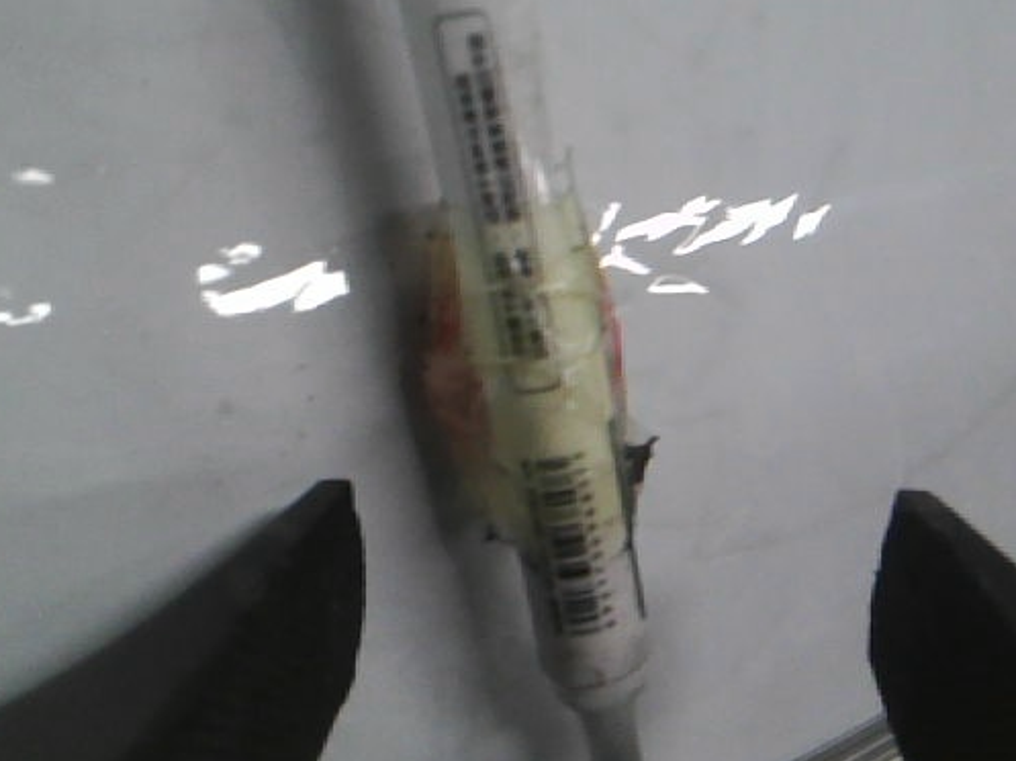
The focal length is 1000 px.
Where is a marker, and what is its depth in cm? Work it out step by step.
Location: (530, 322)
Edges: (436, 318), (606, 295)
Span in the image = √((606 − 436)² + (318 − 295)²) = 172 px
Actual span ≈ 2.2 cm
Depth = focal length × actual span / span in the image = 1000 × 2.2 / 172 = 12.8 cm
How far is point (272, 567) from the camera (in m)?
0.089
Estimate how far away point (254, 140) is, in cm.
12.3
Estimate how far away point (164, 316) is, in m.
0.119
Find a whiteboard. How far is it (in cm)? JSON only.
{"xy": [916, 105], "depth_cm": 19.1}
